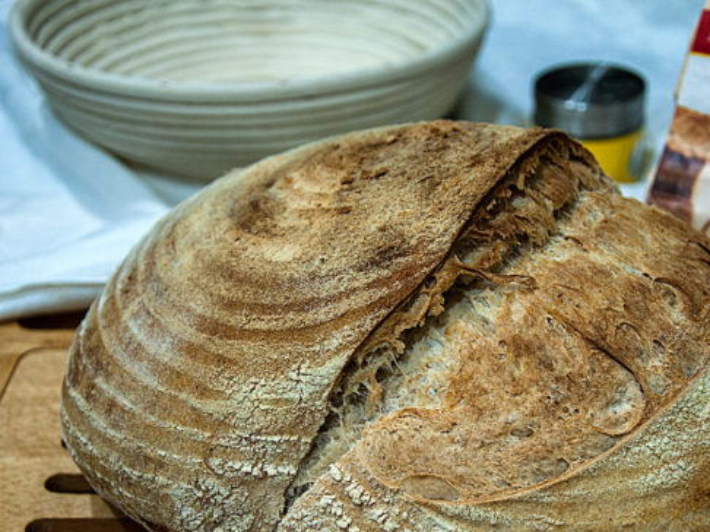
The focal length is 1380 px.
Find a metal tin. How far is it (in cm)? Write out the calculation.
Position in the image: (596, 111)
Edge pixels: (551, 69), (639, 158)
Span in the image = √((639 − 551)² + (158 − 69)²) = 125 px
Physical span ≈ 6.6 cm
Distance = focal length × physical span ÷ span in the image = 1380 × 6.6 ÷ 125 = 72.9 cm
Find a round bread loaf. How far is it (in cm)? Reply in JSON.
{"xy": [466, 402], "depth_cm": 47.0}
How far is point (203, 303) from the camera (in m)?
0.493
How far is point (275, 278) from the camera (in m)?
0.488
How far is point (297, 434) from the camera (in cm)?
47.2
